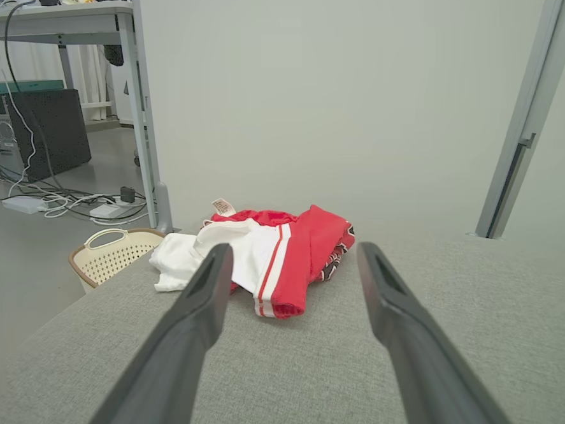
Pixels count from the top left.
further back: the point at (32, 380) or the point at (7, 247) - the point at (7, 247)
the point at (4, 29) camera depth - 1148 mm
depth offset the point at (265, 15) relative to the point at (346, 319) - 497 mm
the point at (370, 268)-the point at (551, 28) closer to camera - the point at (370, 268)
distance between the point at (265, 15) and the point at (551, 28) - 630 mm
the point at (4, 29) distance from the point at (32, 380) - 1441 mm
